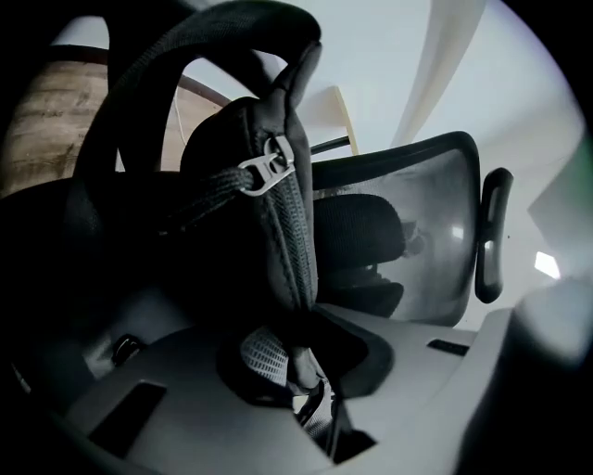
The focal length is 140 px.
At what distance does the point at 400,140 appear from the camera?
1352 millimetres

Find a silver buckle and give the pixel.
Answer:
[268,171]

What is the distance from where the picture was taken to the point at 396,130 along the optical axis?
3.731 ft

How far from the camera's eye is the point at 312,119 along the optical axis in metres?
0.93

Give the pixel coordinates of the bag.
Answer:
(273,223)
